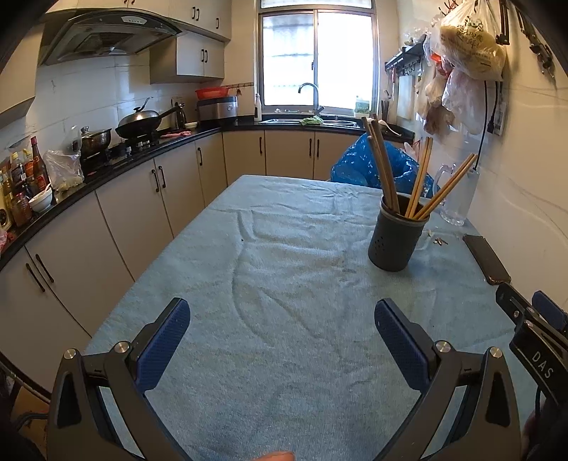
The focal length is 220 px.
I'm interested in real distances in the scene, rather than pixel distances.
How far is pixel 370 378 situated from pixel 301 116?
79.56 inches

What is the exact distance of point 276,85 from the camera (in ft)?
5.881

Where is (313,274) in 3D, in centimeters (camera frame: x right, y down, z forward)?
(4.5, 5.6, 31.3)

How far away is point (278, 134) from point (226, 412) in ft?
5.195

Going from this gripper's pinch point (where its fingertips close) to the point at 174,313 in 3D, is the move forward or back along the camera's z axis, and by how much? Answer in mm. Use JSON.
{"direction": "back", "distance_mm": 40}

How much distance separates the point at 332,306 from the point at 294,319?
0.053 m

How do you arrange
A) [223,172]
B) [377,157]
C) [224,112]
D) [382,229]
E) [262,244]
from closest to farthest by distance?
1. [377,157]
2. [382,229]
3. [262,244]
4. [224,112]
5. [223,172]

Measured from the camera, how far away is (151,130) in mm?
1045

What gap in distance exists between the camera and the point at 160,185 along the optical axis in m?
1.019

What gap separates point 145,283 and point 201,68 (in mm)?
1893

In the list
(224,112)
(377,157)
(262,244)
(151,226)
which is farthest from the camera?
(224,112)

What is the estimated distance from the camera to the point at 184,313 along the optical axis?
0.329 ft

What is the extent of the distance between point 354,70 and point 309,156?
3.557ft

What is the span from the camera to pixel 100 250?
689 millimetres

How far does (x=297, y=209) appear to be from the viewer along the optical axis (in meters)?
0.476

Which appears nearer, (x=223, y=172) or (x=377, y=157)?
(x=377, y=157)

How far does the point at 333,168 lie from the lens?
2.569 ft

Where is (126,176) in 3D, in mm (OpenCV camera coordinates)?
(-713, -270, 780)

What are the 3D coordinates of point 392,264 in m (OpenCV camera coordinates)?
(0.171, 0.045, 0.309)

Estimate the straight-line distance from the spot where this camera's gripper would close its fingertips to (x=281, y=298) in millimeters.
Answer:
154

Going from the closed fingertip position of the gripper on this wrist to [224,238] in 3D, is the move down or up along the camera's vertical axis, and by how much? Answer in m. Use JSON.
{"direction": "up", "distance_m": 0.031}

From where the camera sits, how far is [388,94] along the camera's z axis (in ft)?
4.600

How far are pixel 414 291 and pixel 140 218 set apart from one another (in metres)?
1.121

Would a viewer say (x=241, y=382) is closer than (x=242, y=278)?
Yes

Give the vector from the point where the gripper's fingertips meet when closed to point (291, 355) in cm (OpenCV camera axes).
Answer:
(0.9, 9.4, 7.8)

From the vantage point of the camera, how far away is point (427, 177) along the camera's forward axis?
0.711 meters

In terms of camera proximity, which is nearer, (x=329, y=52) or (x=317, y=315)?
(x=317, y=315)
